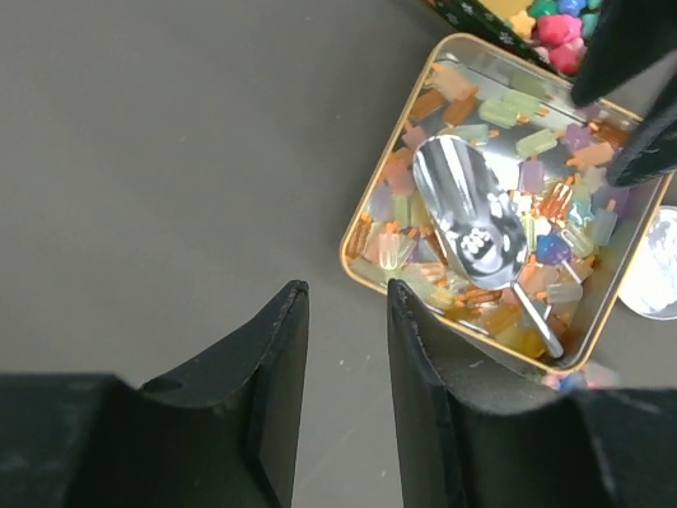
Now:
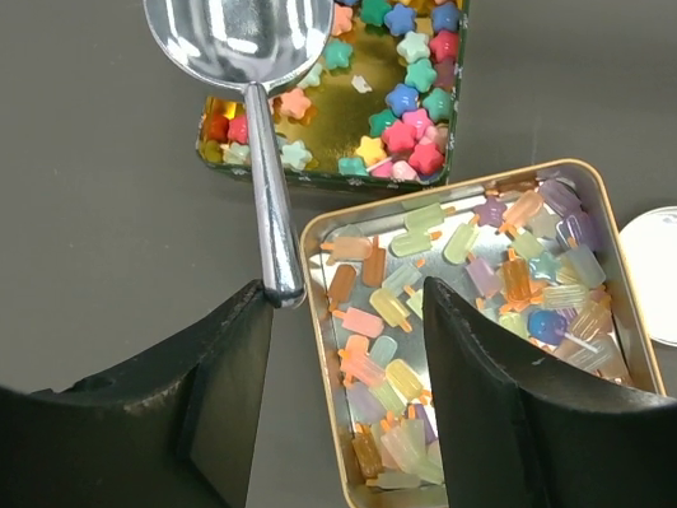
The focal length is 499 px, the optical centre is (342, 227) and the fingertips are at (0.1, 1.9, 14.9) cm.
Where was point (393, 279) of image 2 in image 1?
[466, 130]
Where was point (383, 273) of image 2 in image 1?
[463, 119]
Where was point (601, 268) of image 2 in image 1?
[610, 234]
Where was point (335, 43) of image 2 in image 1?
out of view
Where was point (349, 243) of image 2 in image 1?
[453, 78]
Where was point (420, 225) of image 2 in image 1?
[513, 105]
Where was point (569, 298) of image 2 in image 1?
[578, 241]
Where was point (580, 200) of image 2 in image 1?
[636, 178]
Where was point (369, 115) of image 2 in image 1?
out of view
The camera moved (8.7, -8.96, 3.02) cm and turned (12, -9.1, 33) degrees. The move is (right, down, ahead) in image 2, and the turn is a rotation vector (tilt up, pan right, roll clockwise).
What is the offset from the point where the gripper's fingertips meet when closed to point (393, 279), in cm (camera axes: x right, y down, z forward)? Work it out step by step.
In image 1: (466, 130)
Lens distortion: small
With the camera's turn undone = (466, 130) rotated by (-12, 9.1, -33) degrees = (499, 154)
Parallax in y = 154 - 279 = -125 px
Pixels from centre = 154 - 227 = -73 px
Depth = (focal length * move down - pixels from centre * move ahead) / parallax = (499 * (-8.96) - (-73) * 3.02) / (-125) = (-4471.04 - (-220.46)) / (-125) = -4250.58 / (-125) = 34.0 cm
Right of the camera = (x - centre x) * depth / focal length = (393 - 342) * 34.0 / 499 = 3.5 cm
Down from the camera = (y - centre y) * depth / focal length = (279 - 227) * 34.0 / 499 = 3.5 cm
Offset = (right, down, depth) - fingertips = (3.5, 3.5, 34.0) - (0.1, 1.9, 14.9) = (3.4, 1.6, 19.1) cm
Between the fingers? no
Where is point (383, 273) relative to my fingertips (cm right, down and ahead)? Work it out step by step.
In image 1: (463, 119)
Lens distortion: small
With the camera's turn undone = (463, 119) rotated by (-12, 9.1, -33) degrees = (489, 147)
Parallax in y = 147 - 273 = -126 px
Pixels from centre = 147 - 227 = -80 px
Depth = (focal length * move down - pixels from centre * move ahead) / parallax = (499 * (-8.96) - (-80) * 3.02) / (-126) = (-4471.04 - (-241.6)) / (-126) = -4229.44 / (-126) = 33.6 cm
Right of the camera = (x - centre x) * depth / focal length = (383 - 342) * 33.6 / 499 = 2.8 cm
Down from the camera = (y - centre y) * depth / focal length = (273 - 227) * 33.6 / 499 = 3.1 cm
Offset = (right, down, depth) - fingertips = (2.8, 3.1, 33.6) - (0.1, 1.9, 14.9) = (2.7, 1.2, 18.7) cm
Between the fingers? no
